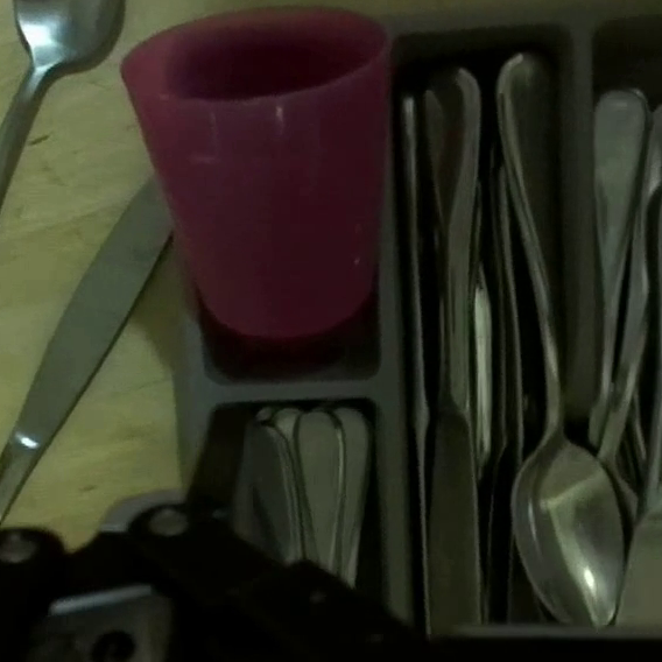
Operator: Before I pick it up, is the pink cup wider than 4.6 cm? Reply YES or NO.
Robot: YES
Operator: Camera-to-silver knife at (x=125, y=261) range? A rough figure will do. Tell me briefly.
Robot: Roughly 32 cm from the viewpoint.
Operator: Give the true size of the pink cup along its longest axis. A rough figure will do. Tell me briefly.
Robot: 10 cm end to end.
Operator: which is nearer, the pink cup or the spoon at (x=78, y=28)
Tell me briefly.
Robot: It looks like the pink cup is nearer.
